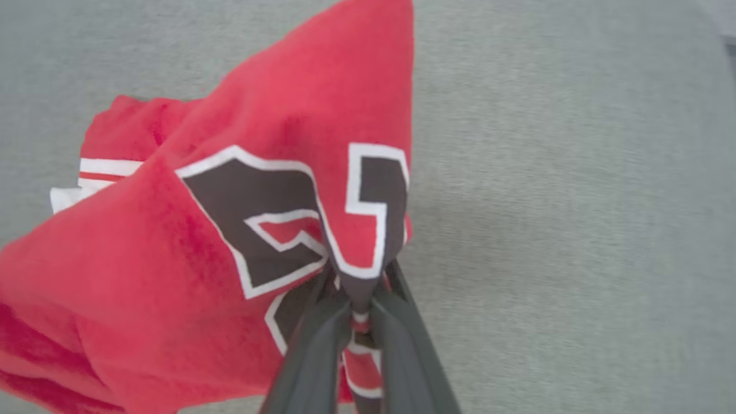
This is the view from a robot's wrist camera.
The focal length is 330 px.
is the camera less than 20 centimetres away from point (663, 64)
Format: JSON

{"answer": false}

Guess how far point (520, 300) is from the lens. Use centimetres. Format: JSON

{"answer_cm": 20.8}

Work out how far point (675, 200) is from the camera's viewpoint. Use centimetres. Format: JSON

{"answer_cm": 22.6}

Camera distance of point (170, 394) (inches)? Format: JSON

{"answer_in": 5.5}

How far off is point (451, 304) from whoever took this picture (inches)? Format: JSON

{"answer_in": 8.1}

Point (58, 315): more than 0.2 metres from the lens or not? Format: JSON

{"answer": false}

